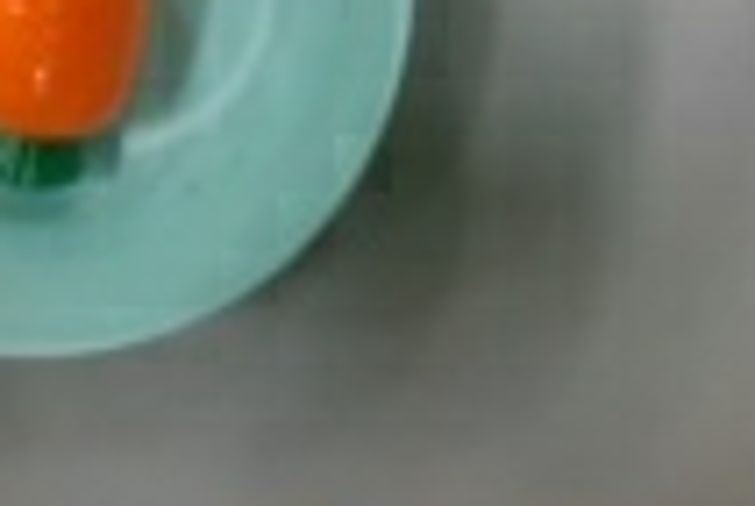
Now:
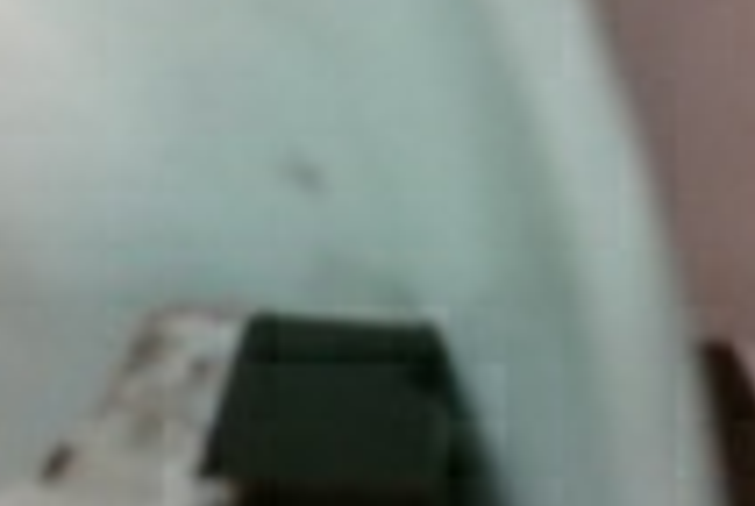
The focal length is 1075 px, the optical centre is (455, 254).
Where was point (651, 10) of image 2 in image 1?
out of view
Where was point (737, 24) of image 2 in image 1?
out of view
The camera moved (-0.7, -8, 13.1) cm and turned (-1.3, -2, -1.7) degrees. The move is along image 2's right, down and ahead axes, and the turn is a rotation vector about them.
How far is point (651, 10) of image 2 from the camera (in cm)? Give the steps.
Match in image 1: out of view, so can't triangulate
Estimated depth ≈ 7.9 cm
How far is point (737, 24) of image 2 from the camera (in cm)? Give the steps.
Match in image 1: out of view, so can't triangulate
Estimated depth ≈ 7.9 cm
